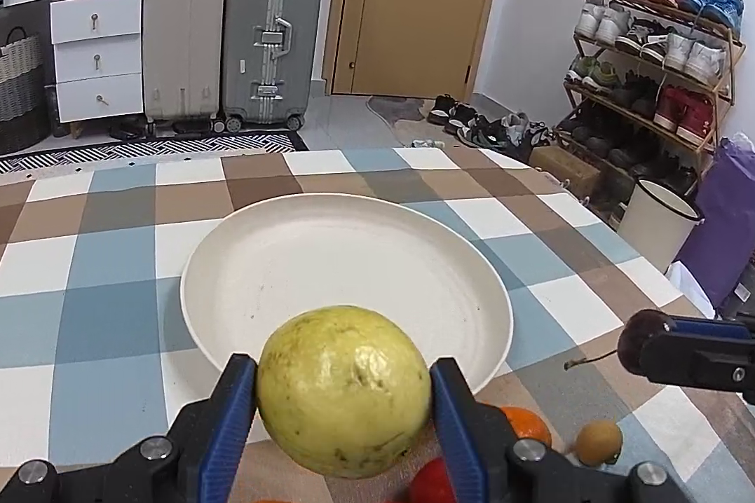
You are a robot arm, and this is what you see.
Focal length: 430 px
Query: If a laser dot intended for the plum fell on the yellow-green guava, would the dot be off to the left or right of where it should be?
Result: Left
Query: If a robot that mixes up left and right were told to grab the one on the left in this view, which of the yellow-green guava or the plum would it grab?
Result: The plum
